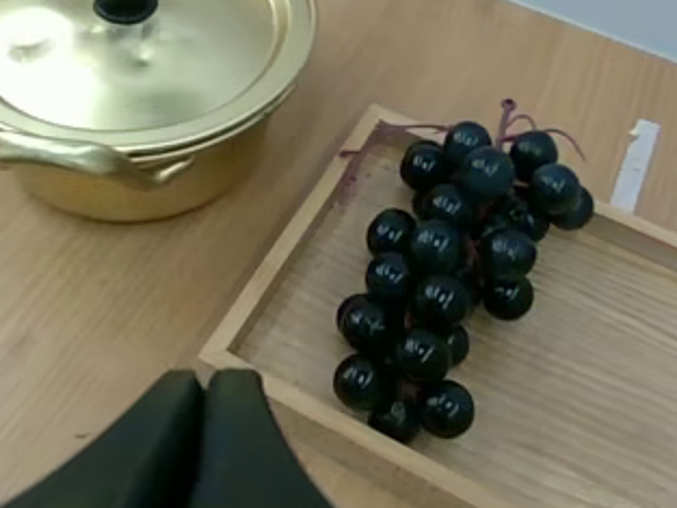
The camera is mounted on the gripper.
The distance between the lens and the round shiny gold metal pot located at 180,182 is 357 mm.
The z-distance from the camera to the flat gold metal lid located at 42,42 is 342 mm.
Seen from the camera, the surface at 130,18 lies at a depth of 348 mm.
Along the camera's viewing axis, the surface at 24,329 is 349 mm out.
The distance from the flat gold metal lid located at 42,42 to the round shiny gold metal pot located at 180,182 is 83 mm.
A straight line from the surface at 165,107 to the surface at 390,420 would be 151 mm long.
